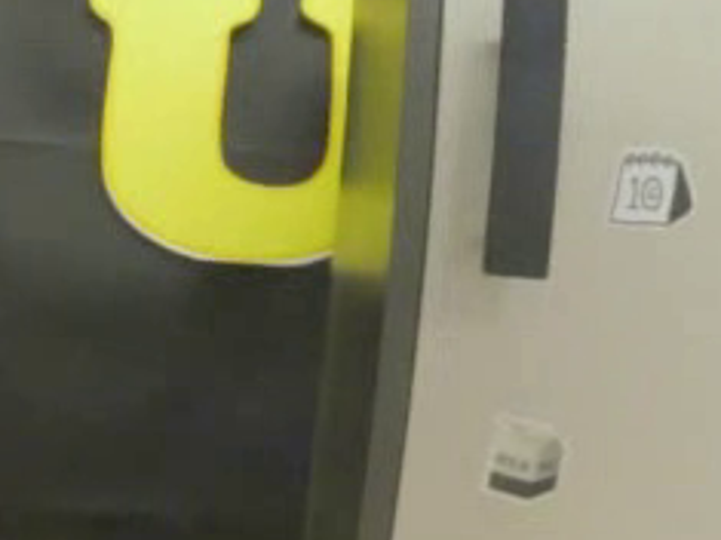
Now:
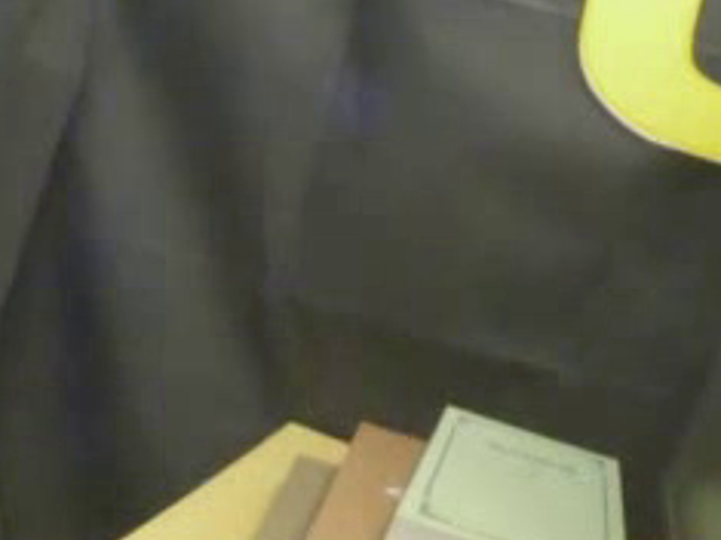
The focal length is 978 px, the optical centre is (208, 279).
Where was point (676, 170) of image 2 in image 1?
[226, 282]
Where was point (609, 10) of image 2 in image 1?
[127, 127]
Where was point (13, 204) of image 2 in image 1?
out of view
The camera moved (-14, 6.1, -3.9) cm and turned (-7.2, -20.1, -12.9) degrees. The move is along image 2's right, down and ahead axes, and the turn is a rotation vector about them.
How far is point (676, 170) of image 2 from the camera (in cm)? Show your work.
Match in image 1: (226, 282)
Lens distortion: too large to triangulate
Depth ≈ 104.5 cm
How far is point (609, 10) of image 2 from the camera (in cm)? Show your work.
Match in image 1: (127, 127)
Lens distortion: too large to triangulate
Depth ≈ 104.9 cm
